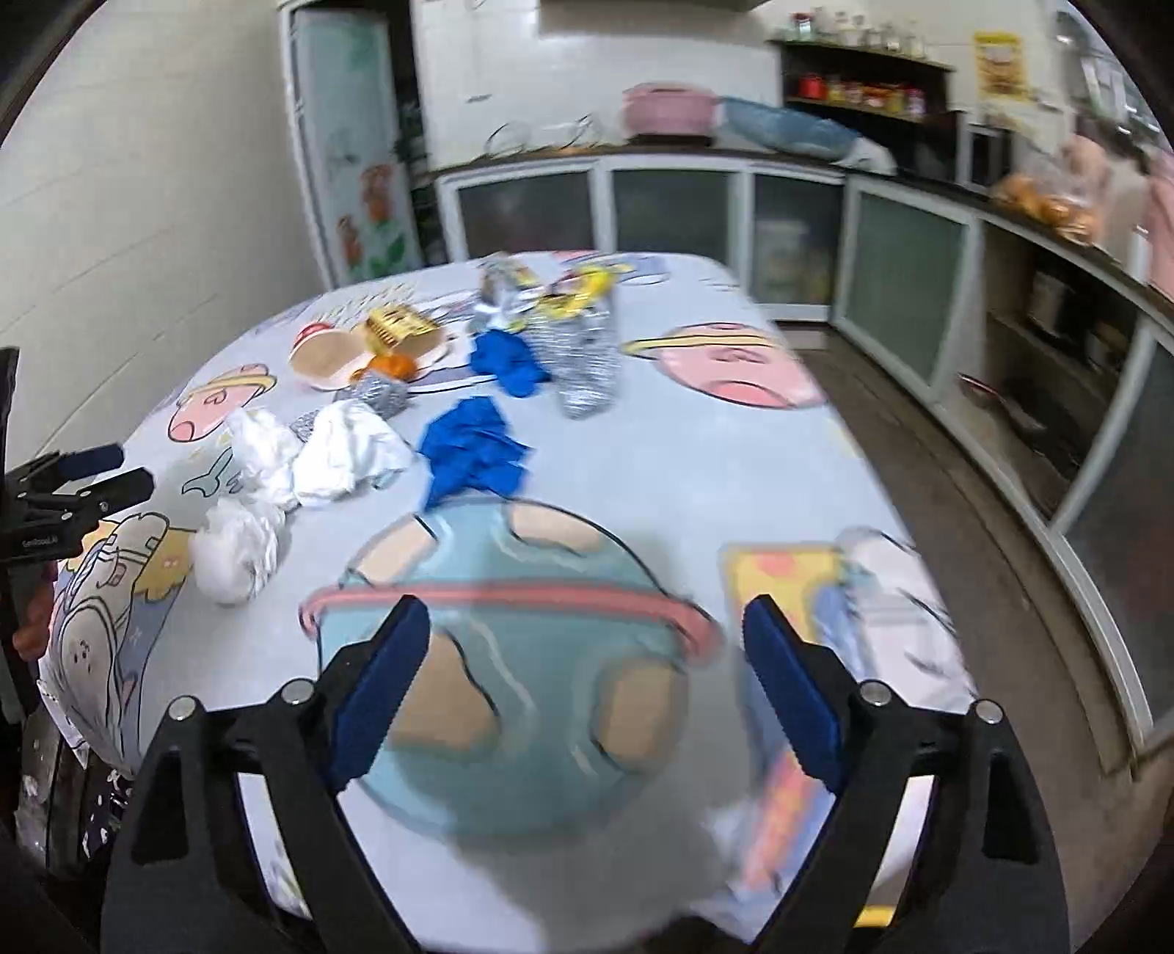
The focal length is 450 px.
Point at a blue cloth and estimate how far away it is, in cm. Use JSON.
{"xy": [470, 452], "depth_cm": 25.3}
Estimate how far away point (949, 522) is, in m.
0.865
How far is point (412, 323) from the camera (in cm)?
39.8
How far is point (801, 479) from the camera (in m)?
0.249
